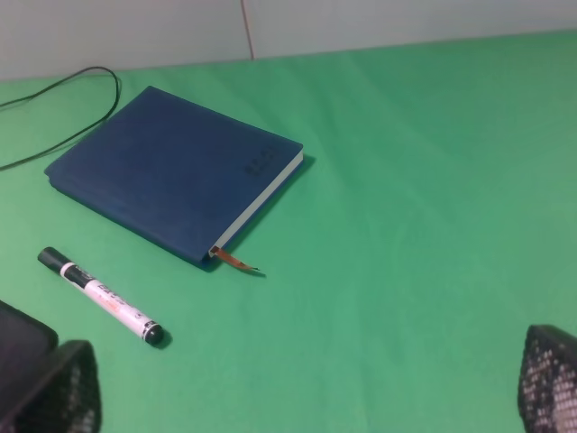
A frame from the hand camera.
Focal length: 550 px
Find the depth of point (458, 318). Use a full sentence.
Point (458, 318) is at a depth of 40.3 centimeters.
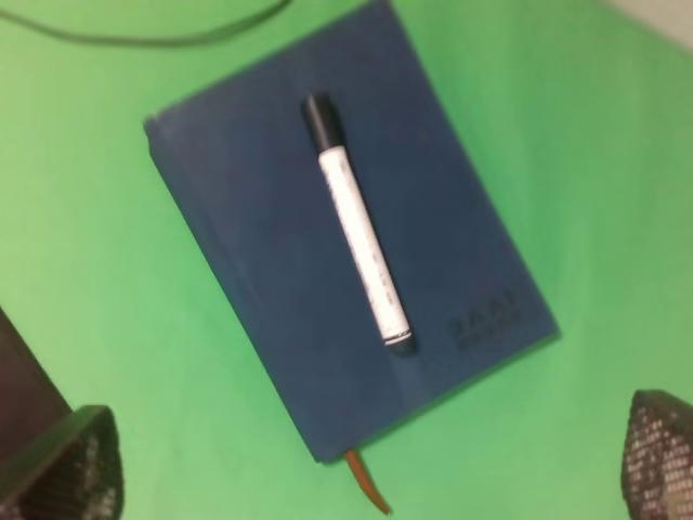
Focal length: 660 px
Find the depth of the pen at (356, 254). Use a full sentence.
The pen at (356, 254) is at a depth of 36.9 centimeters.
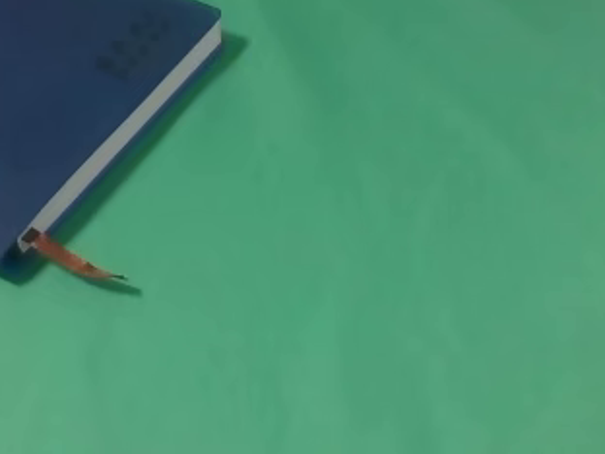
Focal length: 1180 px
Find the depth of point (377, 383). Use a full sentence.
Point (377, 383) is at a depth of 41.7 centimeters.
